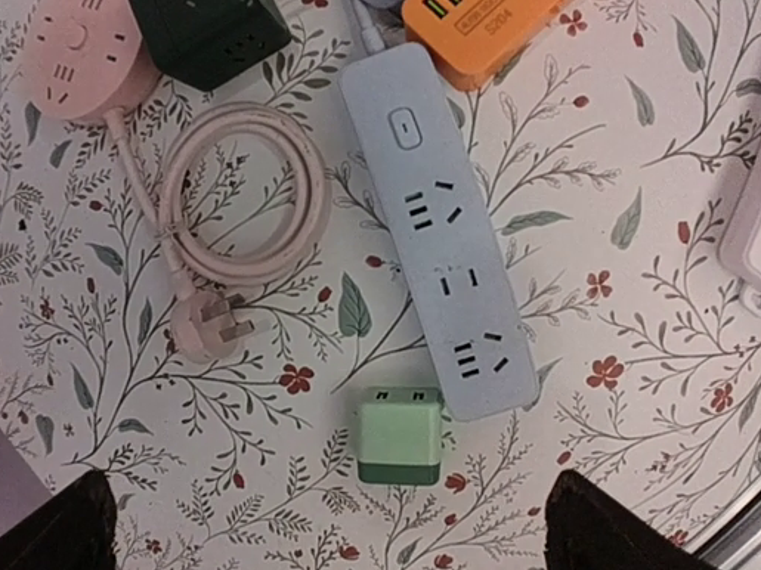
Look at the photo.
If you widened the canvas to add room next to the dark green cube adapter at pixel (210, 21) on the side away from the grey power strip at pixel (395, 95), which edge would you extend, right or left?
left
Listing the grey power strip and the dark green cube adapter by position from left to right, someone accidentally reversed the order. Which ended up first, the grey power strip or the dark green cube adapter?
the grey power strip
